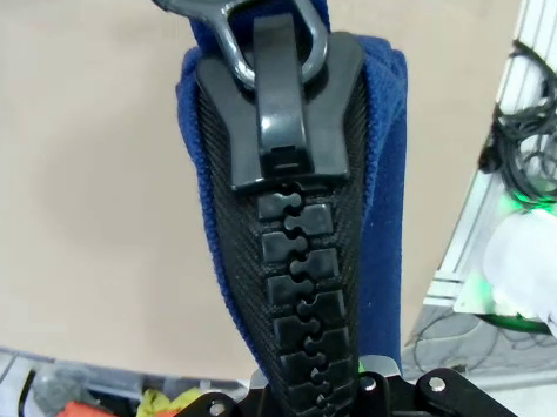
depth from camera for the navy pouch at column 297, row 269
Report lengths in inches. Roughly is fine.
Roughly 3 in from the viewpoint.

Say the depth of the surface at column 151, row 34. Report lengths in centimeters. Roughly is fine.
Depth: 30 cm.

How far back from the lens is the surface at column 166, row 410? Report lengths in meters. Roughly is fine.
About 1.38 m.

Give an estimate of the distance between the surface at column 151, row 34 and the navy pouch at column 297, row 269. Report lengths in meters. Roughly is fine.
I get 0.28 m.

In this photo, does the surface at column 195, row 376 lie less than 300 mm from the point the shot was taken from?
No.

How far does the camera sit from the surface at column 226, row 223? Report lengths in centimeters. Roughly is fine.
Around 8 cm.

